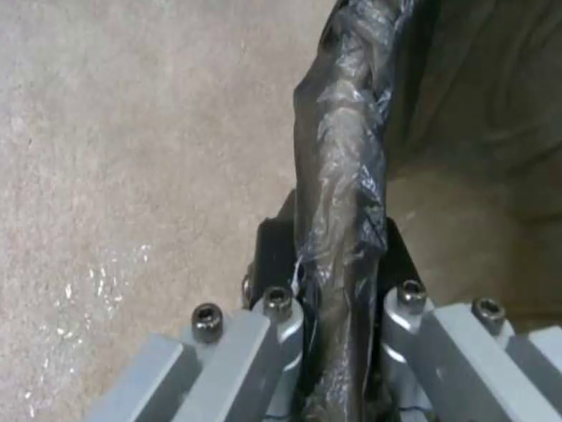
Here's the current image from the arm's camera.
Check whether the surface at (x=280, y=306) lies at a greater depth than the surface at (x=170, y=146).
no
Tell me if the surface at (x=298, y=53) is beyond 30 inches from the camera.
no
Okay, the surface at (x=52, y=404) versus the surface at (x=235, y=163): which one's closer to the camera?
the surface at (x=52, y=404)
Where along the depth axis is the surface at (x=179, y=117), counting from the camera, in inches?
13.7 inches
